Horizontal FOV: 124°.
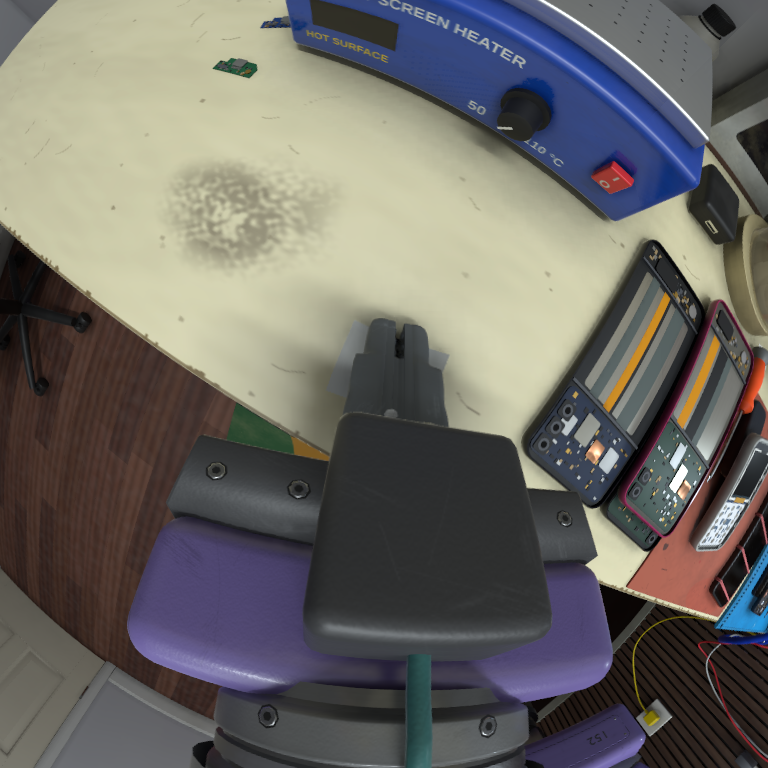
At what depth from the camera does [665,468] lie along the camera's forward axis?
171 mm

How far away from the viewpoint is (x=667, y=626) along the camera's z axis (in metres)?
0.61

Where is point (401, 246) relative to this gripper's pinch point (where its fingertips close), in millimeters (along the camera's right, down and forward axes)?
(4, -50, 4)

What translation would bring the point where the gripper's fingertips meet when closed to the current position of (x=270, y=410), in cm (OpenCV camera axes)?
(-5.9, 2.9, 0.8)

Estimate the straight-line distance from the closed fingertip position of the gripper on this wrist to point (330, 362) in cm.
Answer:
3.1

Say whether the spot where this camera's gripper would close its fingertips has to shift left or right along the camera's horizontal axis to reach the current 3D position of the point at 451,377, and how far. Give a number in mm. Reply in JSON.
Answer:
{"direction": "right", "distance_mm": 28}

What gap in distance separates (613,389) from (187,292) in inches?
9.25

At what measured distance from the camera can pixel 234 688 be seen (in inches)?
1.52

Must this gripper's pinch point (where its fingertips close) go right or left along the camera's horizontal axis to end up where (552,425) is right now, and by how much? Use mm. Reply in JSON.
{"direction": "right", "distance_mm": 83}

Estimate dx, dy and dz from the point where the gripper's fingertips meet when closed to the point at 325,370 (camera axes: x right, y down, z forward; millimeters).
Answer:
(-32, 10, 8)

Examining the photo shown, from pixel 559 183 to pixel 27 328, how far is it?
1.39 meters

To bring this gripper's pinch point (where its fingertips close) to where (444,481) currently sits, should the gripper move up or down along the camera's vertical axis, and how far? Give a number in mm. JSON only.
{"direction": "down", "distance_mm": 30}

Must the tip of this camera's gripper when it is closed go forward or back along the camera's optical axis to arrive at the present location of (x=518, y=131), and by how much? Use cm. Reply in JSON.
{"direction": "back", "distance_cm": 3.7}

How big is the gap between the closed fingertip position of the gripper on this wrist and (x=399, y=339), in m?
0.006

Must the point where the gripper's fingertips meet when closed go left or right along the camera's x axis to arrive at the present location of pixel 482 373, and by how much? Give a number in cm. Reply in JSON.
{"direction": "right", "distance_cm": 4.4}

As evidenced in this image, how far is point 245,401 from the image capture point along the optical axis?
164 mm

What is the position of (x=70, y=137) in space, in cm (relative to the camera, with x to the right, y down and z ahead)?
(-22.2, -17.5, 13.4)

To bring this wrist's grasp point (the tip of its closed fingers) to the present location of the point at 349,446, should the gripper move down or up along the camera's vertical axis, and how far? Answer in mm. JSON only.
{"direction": "down", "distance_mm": 25}

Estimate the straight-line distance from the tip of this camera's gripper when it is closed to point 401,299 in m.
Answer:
0.03

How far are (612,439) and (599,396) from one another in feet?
0.09
